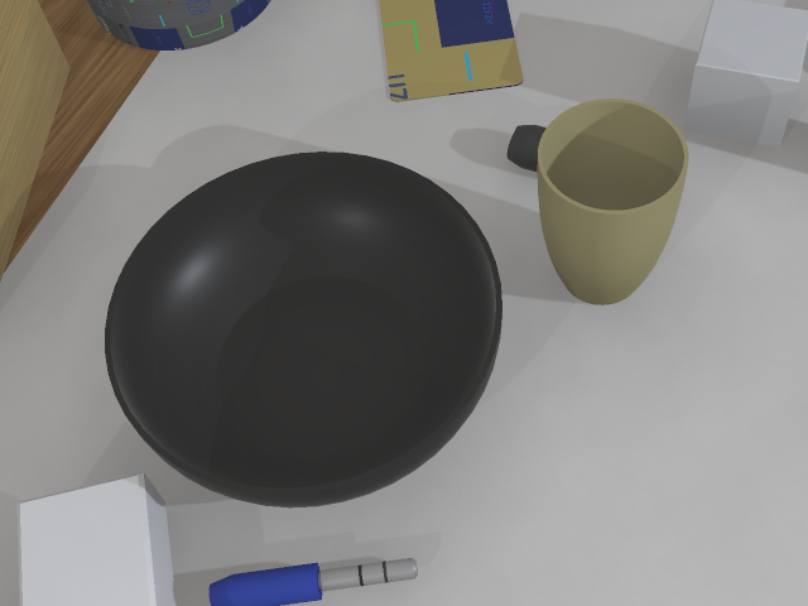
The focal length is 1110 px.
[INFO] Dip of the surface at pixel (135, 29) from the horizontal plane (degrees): 86 deg
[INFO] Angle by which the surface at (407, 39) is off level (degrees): 0 deg
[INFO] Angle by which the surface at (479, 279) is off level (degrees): 69 deg
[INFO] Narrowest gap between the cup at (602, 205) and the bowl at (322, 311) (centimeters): 1.9 centimetres
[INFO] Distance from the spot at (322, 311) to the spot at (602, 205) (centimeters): 10.6 centimetres
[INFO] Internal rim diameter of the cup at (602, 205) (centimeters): 4.3 centimetres
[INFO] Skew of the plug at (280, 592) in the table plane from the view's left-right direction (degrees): 6 deg
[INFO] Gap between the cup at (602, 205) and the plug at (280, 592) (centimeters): 10.6 centimetres
